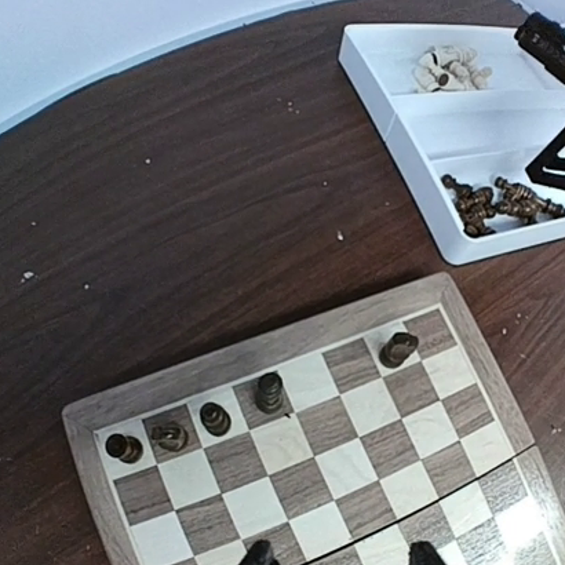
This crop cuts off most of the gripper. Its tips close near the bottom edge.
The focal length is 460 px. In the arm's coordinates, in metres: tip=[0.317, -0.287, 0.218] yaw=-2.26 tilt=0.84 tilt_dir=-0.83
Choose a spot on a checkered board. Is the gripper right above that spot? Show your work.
Checkered board: at (489, 529)
Going straight down, the gripper lands at: (295, 528)
Error right in the picture: about 0.128 m
Error up in the picture: about -0.005 m
Picture right, in the arm's axes = (cos(yaw), sin(yaw)) = (cos(-2.26), sin(-2.26)) = (-0.636, -0.772)
Picture up, in the arm's axes = (-sin(yaw), cos(yaw)) = (0.772, -0.636)
Move = error right * picture right + error up * picture up = 0.128 * (-0.636, -0.772) + (-0.005) * (0.772, -0.636) = (-0.085, -0.096) m
Goal = tip + move = (0.317, -0.287) + (-0.085, -0.096) = (0.232, -0.383) m
Length of the move = sqrt((-0.085)^2 + (-0.096)^2) = 0.128 m
Lined up (within 0.02 m)? 0.128 >= 0.02, so no
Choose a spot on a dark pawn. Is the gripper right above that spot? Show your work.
Dark pawn: at (401, 343)
Going straight down, the gripper lands at: (295, 528)
Error right in the picture: about 0.057 m
Error up in the picture: about 0.108 m
Picture right, in the arm's axes = (cos(yaw), sin(yaw)) = (cos(-2.26), sin(-2.26)) = (-0.636, -0.772)
Picture up, in the arm's axes = (-sin(yaw), cos(yaw)) = (0.772, -0.636)
Move = error right * picture right + error up * picture up = 0.057 * (-0.636, -0.772) + 0.108 * (0.772, -0.636) = (0.047, -0.113) m
Goal = tip + move = (0.317, -0.287) + (0.047, -0.113) = (0.364, -0.400) m
Length of the move = sqrt(0.047^2 + (-0.113)^2) = 0.122 m
Lined up (within 0.02 m)? 0.122 >= 0.02, so no
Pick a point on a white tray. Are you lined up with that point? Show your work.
White tray: at (478, 135)
Going straight down, the gripper lands at: (295, 528)
Error right in the picture: about 0.167 m
Error up in the picture: about 0.354 m
Picture right, in the arm's axes = (cos(yaw), sin(yaw)) = (cos(-2.26), sin(-2.26)) = (-0.636, -0.772)
Picture up, in the arm's axes = (-sin(yaw), cos(yaw)) = (0.772, -0.636)
Move = error right * picture right + error up * picture up = 0.167 * (-0.636, -0.772) + 0.354 * (0.772, -0.636) = (0.167, -0.354) m
Goal = tip + move = (0.317, -0.287) + (0.167, -0.354) = (0.484, -0.641) m
Length of the move = sqrt(0.167^2 + (-0.354)^2) = 0.391 m
Lined up (within 0.02 m)? 0.391 >= 0.02, so no
